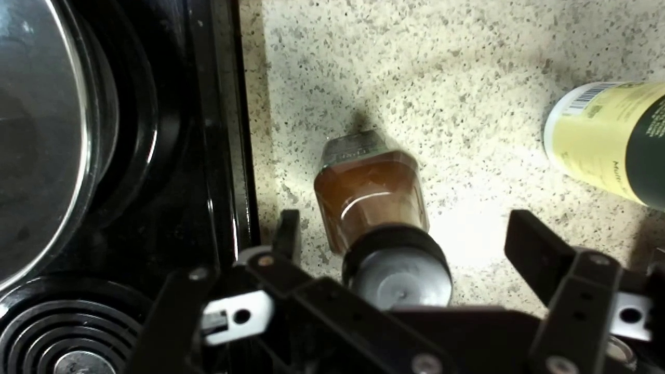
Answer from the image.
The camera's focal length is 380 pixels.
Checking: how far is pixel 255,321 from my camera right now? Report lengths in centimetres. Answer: 12 centimetres.
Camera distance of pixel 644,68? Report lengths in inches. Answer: 13 inches.
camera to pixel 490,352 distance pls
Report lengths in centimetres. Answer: 8 centimetres.
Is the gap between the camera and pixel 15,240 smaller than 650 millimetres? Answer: Yes.
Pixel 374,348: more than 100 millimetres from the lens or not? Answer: No.
